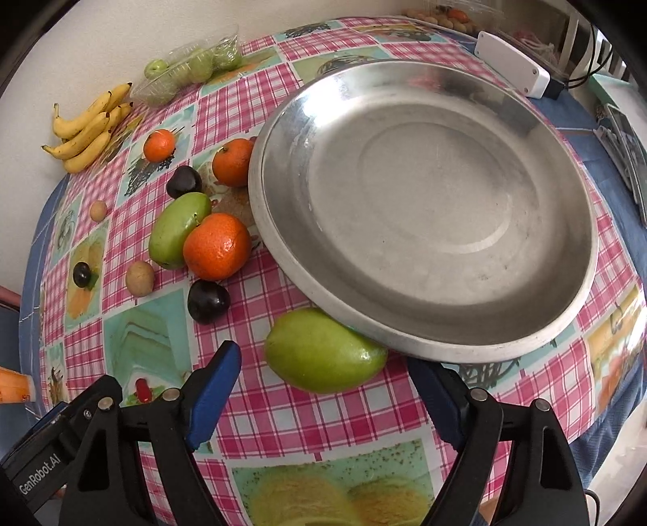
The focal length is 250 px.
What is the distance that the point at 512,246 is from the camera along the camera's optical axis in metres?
0.12

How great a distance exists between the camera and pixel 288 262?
0.11 meters

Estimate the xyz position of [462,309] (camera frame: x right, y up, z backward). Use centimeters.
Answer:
(7.5, -1.7, -11.7)

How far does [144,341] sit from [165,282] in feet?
0.16

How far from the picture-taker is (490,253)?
0.403 feet

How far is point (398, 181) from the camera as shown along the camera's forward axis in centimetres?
14.7

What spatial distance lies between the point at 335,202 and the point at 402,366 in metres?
0.10

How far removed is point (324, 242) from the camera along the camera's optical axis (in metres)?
0.14

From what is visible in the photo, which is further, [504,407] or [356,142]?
[356,142]

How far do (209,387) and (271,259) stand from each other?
8.8 centimetres

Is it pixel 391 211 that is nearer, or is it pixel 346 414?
pixel 346 414

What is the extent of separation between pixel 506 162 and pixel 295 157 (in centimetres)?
16.0

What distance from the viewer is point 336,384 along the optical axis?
3.77 inches

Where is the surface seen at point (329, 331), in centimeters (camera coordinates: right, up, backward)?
(0.3, -2.1, -9.7)

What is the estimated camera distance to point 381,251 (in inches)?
5.32

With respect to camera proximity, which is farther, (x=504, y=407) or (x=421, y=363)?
(x=421, y=363)

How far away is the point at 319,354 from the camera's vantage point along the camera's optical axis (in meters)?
0.09
